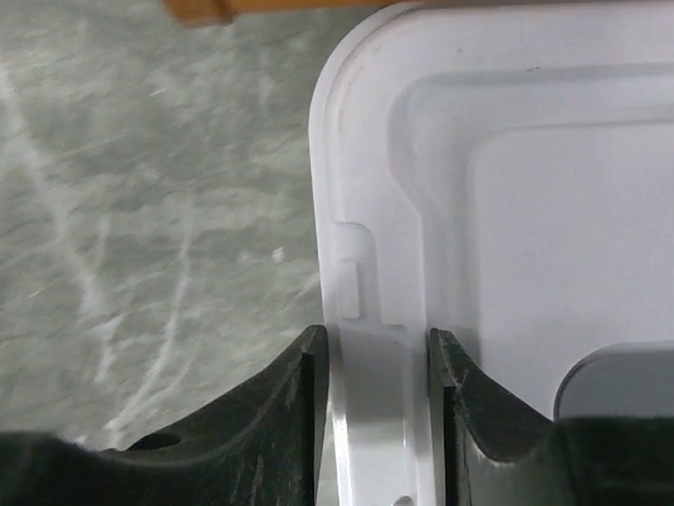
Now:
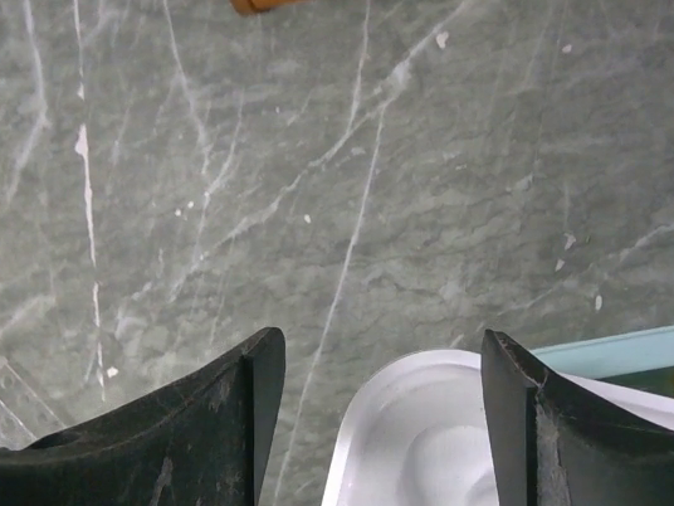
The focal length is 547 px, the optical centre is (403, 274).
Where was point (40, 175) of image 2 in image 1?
out of view
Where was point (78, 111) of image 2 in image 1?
out of view
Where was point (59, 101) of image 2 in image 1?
out of view
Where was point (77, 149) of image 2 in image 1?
out of view
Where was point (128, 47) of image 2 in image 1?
out of view
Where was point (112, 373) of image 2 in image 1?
out of view
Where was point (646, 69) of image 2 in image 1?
out of view
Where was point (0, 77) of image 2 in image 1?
out of view
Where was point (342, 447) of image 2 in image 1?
moved
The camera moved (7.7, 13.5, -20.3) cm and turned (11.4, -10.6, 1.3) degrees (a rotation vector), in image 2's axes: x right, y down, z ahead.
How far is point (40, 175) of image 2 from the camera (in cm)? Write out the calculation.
In image 1: out of view, so can't triangulate
Estimated depth ≈ 39.2 cm
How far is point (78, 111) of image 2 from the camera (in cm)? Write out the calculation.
In image 1: out of view, so can't triangulate
Estimated depth ≈ 38.7 cm
